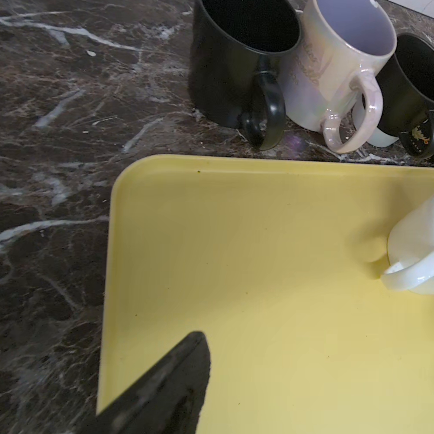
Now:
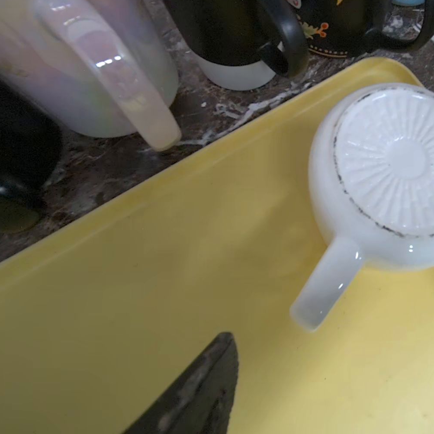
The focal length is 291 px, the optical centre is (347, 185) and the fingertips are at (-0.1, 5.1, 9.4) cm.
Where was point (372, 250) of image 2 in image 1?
out of view
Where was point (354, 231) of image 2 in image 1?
out of view
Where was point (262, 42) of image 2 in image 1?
[403, 130]
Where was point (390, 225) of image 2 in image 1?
out of view
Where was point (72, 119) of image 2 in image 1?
[294, 108]
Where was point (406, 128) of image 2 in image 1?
out of view
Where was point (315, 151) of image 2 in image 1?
out of view
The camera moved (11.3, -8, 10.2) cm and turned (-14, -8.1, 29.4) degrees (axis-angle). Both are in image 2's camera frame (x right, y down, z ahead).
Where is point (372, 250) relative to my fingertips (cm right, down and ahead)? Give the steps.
In image 1: out of view, so can't triangulate
Estimated depth ≈ 12.6 cm
Right of the camera ≈ 1.0 cm
Down from the camera ≈ 2.6 cm
Offset = (right, down, depth) − fingertips = (1.0, 2.6, 12.6) − (-0.1, 5.1, 9.4) = (1.1, -2.5, 3.2) cm
Would the fingertips close on that exact spot? no
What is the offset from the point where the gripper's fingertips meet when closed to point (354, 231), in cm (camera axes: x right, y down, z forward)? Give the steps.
In image 1: out of view, so can't triangulate
Estimated depth ≈ 12.5 cm
Right of the camera = (x − centre x) × depth ÷ focal length = (354 − 347) × 12.5 ÷ 291 = 0.3 cm
Down from the camera = (y − centre y) × depth ÷ focal length = (231 − 185) × 12.5 ÷ 291 = 2.0 cm
Offset = (right, down, depth) − fingertips = (0.3, 2.0, 12.5) − (-0.1, 5.1, 9.4) = (0.4, -3.1, 3.1) cm
Would the fingertips close on that exact spot? no
